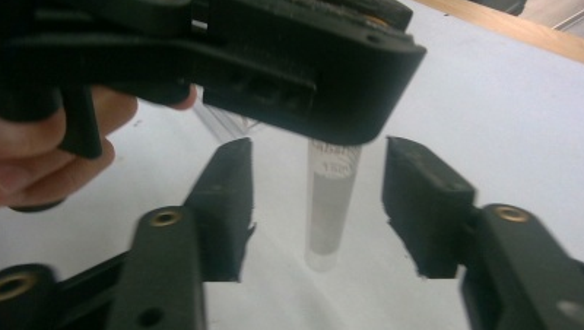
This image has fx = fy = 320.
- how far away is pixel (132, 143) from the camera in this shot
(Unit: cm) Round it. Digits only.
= 26
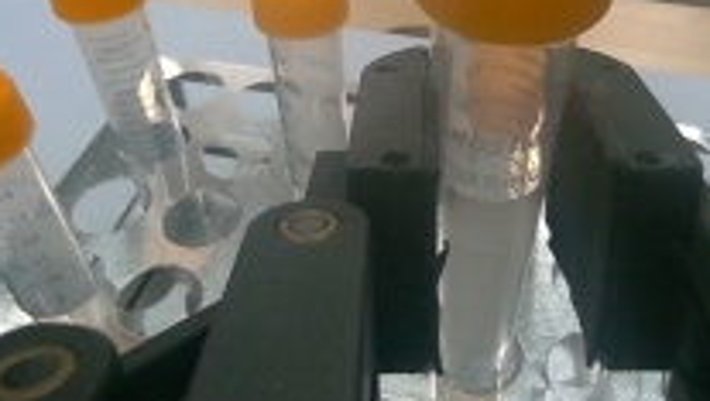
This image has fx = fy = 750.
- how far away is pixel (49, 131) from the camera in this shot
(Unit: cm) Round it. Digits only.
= 33
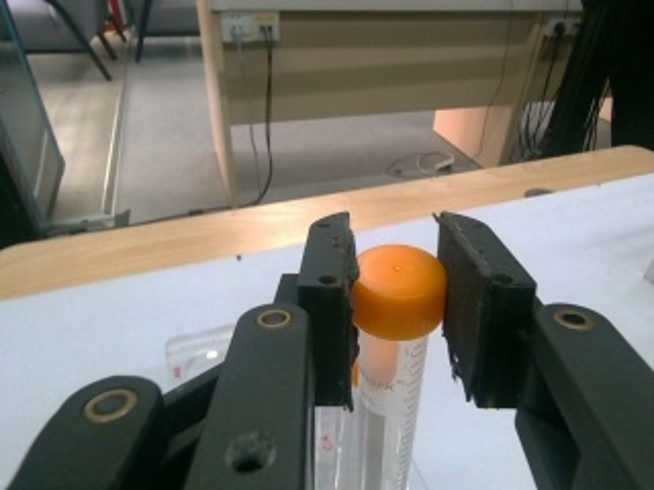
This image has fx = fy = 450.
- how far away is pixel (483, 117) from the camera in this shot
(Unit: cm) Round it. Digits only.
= 189
